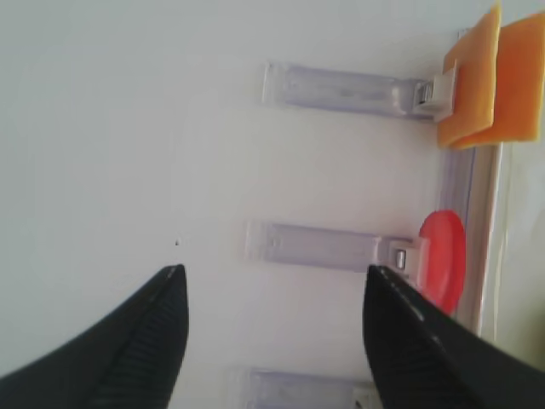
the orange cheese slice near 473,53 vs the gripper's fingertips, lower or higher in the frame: higher
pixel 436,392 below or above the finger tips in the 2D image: below
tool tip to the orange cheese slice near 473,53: 26.7 centimetres
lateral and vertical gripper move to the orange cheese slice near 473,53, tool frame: 14.7 centimetres to the right, 4.9 centimetres up
